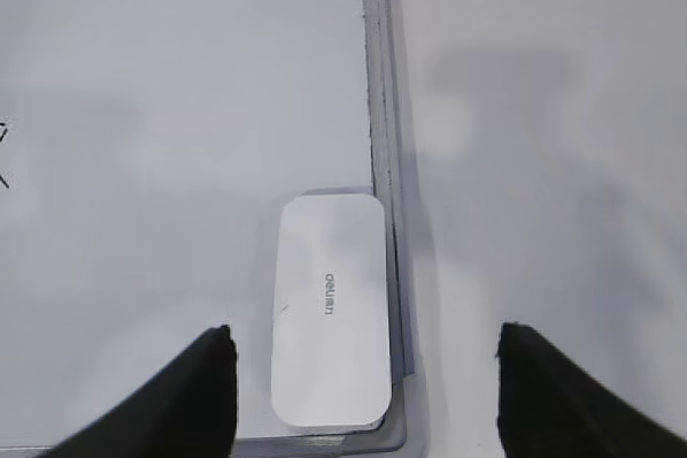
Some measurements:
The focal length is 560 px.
(1) Does the TCP fall short of the eraser at (327, 328) after 0.2 metres along its heading?
Solution: No
(2) To center the gripper on the eraser at (327, 328), go left or right? Answer in a sentence.
Solution: For the eraser at (327, 328), it's left.
